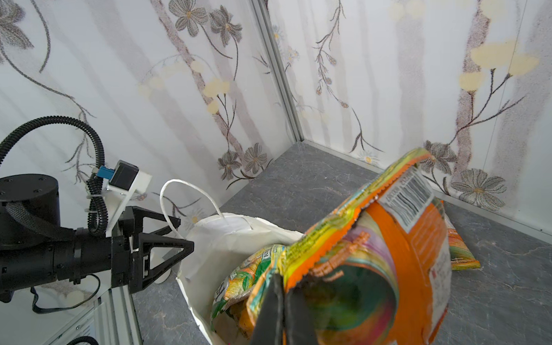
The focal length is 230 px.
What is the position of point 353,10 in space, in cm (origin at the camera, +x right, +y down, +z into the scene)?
(17.6, -34.6, 50.6)

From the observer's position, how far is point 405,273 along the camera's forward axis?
10.6cm

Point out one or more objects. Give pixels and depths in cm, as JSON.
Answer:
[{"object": "orange snack packet", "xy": [392, 260], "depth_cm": 10.4}]

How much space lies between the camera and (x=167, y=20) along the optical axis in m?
0.579

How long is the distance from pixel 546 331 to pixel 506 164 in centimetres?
26.7

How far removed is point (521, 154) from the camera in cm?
42.9

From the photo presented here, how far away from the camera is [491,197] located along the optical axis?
1.697 ft

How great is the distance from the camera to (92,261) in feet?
1.059

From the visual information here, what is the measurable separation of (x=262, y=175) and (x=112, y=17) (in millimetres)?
578

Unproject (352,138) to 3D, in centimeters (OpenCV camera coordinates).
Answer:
(25.0, -10.5, 75.2)

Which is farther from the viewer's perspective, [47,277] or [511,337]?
[511,337]

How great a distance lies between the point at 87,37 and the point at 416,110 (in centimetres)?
75.6

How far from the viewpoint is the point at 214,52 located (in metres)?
0.675

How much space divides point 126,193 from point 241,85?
0.526 meters

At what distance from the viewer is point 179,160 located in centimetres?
72.8

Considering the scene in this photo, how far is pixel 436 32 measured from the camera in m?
0.416

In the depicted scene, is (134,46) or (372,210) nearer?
(372,210)

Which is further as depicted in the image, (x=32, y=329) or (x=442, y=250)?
(x=32, y=329)
